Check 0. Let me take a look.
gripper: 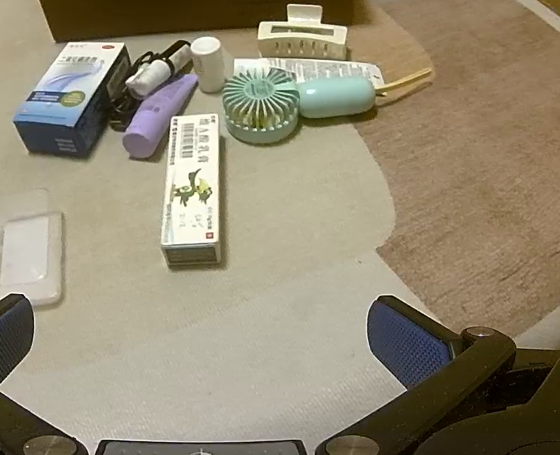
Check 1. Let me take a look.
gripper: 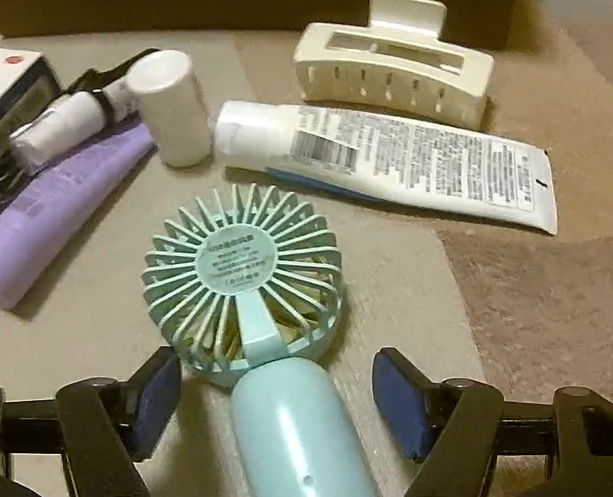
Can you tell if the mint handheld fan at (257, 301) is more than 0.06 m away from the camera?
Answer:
Yep
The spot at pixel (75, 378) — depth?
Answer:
0.176 m
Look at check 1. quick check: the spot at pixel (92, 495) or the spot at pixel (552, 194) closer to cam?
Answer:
The spot at pixel (92, 495)
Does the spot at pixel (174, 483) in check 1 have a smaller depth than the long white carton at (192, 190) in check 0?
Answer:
Yep
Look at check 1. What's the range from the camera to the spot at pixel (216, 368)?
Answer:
0.136 m
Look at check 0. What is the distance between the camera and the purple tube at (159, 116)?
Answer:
0.415 m
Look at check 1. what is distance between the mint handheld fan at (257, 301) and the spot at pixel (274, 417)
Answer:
0.031 m
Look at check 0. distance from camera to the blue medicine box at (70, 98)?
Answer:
0.406 m
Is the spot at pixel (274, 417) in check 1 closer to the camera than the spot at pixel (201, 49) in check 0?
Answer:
Yep
